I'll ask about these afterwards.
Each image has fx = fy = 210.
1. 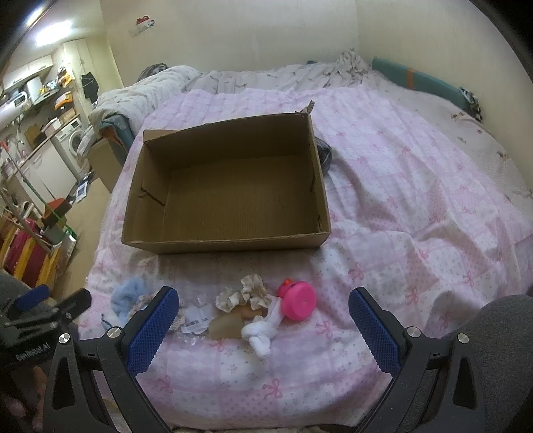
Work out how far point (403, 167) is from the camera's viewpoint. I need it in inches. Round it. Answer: 14
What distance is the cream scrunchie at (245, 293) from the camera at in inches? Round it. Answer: 9
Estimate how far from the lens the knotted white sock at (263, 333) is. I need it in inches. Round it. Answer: 8
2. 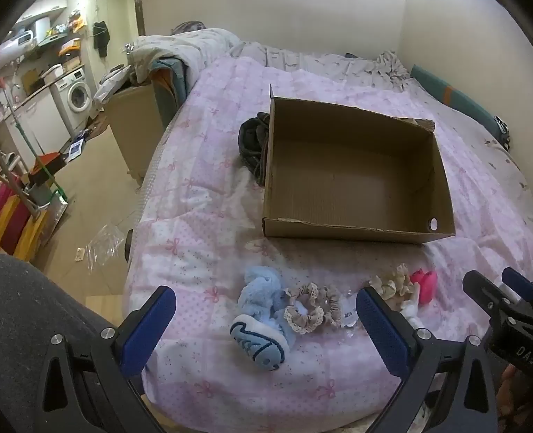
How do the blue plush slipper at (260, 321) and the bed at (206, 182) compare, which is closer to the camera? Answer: blue plush slipper
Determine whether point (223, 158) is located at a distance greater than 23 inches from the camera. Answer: Nope
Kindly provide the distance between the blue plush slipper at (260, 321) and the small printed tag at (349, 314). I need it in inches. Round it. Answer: 5
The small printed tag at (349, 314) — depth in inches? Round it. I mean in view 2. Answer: 9
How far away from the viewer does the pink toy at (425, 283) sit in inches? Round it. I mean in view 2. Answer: 9
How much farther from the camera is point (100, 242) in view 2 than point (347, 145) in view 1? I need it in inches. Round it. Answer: 16
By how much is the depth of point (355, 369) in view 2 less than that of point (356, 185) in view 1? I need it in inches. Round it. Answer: 7
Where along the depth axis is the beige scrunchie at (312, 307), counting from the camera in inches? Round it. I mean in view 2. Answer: 9
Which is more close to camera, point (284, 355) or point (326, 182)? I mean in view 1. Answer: point (284, 355)
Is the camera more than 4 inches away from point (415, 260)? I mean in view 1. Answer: Yep
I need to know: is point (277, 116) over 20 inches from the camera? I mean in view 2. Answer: Nope
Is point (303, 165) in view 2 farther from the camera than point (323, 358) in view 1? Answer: Yep
